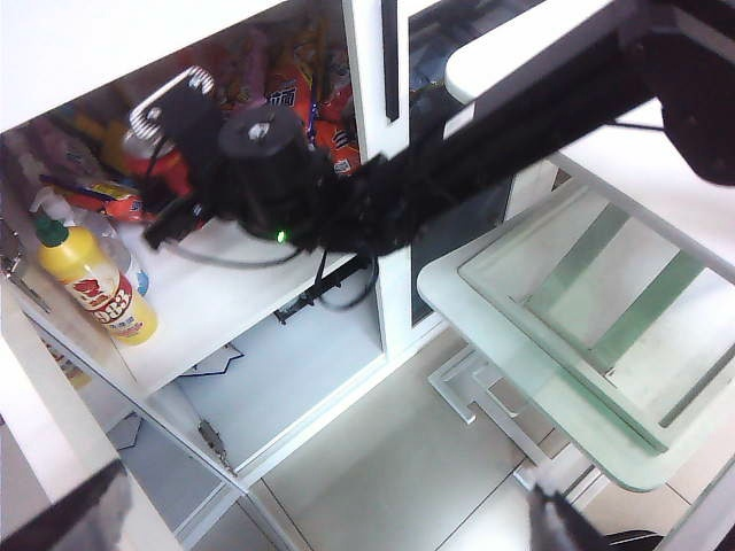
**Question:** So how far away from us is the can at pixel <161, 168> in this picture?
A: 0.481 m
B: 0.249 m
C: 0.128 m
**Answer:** A

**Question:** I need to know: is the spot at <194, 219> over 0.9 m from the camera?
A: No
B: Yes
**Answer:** A

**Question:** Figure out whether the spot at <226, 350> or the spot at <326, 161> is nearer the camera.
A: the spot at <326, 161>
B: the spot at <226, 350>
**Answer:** A

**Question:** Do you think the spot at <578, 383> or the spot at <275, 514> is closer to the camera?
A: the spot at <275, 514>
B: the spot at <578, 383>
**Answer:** B

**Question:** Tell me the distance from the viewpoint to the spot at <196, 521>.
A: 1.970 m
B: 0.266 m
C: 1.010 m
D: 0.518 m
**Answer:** C

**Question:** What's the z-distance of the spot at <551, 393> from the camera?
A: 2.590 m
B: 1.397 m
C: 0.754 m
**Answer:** C

